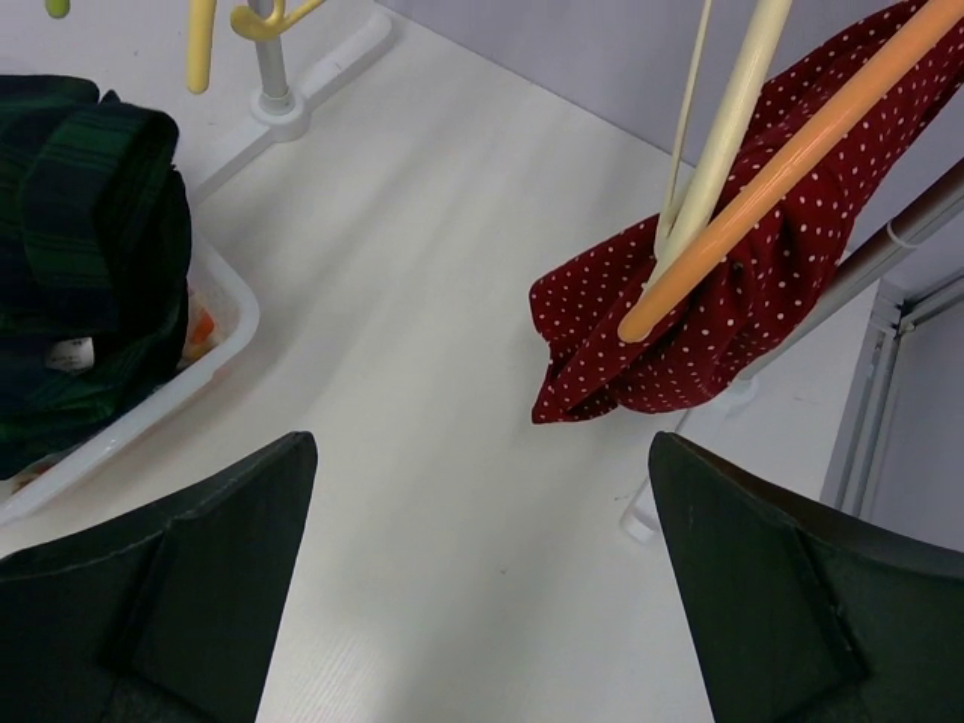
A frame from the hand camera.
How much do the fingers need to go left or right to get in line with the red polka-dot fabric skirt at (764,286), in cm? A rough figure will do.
Right by 13 cm
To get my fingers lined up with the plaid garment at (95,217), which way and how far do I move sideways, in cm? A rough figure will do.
Left by 21 cm
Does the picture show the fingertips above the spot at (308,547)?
Yes
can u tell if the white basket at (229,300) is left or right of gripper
Left
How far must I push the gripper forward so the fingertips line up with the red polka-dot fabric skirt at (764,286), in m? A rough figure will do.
0.12 m
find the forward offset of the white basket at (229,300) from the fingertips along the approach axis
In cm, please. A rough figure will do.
25 cm
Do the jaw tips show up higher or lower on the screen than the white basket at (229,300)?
Lower
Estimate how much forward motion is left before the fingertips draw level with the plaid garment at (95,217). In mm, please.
185 mm
